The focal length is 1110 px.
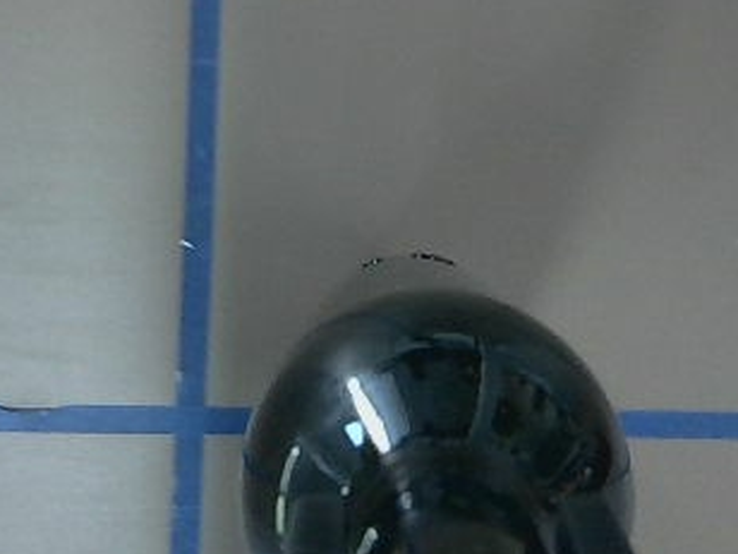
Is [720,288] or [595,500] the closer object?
[595,500]

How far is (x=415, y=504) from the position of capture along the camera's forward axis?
165 millimetres

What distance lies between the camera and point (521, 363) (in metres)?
0.20

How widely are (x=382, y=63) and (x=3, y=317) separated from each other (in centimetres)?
15.2

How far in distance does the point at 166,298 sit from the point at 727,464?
0.21 meters

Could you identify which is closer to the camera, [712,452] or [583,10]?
[583,10]

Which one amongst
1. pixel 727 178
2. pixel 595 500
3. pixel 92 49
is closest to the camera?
pixel 595 500

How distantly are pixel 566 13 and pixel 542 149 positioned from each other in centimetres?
4.7

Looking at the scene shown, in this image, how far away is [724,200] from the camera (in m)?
0.38

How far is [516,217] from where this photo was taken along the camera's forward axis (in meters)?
0.38

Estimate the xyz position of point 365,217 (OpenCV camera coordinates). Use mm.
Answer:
(-1, -20, 375)

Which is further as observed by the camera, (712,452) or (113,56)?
(712,452)

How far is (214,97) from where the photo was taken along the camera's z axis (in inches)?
14.30

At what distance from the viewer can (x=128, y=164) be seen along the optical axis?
0.37 metres

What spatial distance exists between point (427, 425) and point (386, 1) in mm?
206

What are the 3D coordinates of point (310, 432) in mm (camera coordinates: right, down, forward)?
(-10, 28, 202)

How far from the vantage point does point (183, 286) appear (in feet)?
1.23

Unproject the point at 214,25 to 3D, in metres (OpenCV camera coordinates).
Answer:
(-0.051, -0.083, 0.358)

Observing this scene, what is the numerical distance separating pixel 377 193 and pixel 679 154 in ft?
0.34

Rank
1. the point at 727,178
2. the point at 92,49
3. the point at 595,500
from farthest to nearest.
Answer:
the point at 727,178 → the point at 92,49 → the point at 595,500

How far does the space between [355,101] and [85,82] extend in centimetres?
8.9

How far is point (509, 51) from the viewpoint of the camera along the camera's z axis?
0.37m

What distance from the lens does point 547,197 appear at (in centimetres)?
37.8
